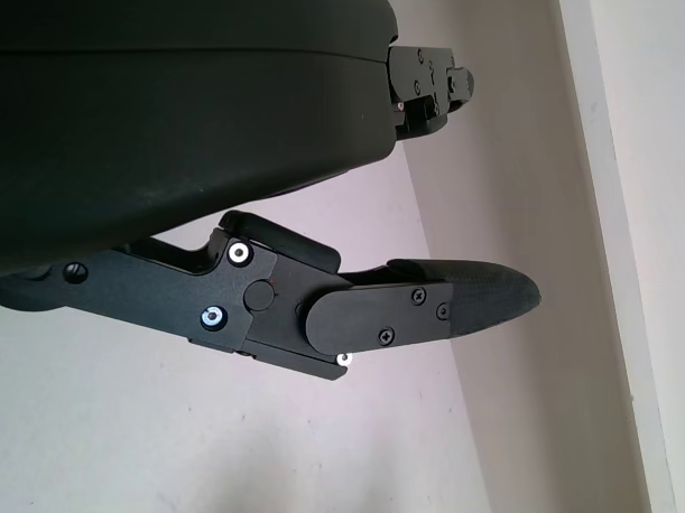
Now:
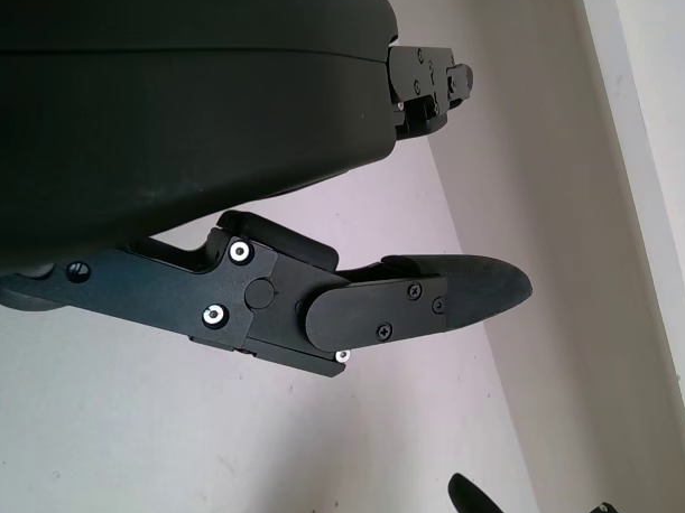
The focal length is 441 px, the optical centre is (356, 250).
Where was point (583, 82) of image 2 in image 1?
[559, 105]
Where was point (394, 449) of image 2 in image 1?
[350, 472]
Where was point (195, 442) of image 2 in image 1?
[132, 484]
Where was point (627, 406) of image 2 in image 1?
[584, 424]
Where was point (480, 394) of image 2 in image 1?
[442, 409]
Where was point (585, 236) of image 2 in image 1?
[553, 258]
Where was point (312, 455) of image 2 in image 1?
[262, 485]
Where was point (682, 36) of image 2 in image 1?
[654, 69]
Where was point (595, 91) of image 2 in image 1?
[570, 115]
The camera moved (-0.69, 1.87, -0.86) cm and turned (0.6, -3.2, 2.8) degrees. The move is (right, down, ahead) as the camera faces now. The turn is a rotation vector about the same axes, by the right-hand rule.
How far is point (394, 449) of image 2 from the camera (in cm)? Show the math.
Same point in image 1: (350, 472)
Lens distortion: small
Corrected for the turn = (350, 472) rotated by (-0.6, 3.2, -2.8) degrees = (386, 478)
Shift in y = 478 - 449 = 29 px
Pixels from centre = 478 - 250 = 228 px
Depth = (focal length · move down - pixels from centre · move ahead) / shift = (441 · 1.87 - 228 · (-0.86)) / 29 = (824.67 - (-196.08)) / 29 = 1020.75 / 29 = 35.2 cm
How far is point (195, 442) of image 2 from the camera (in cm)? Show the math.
Same point in image 1: (132, 484)
Lens distortion: small
Corrected for the turn = (132, 484) rotated by (-0.6, 3.2, -2.8) degrees = (172, 494)
Shift in y = 494 - 442 = 52 px
Pixels from centre = 494 - 250 = 244 px
Depth = (focal length · move down - pixels from centre · move ahead) / shift = (441 · 1.87 - 244 · (-0.86)) / 52 = (824.67 - (-209.84)) / 52 = 1034.51 / 52 = 19.9 cm
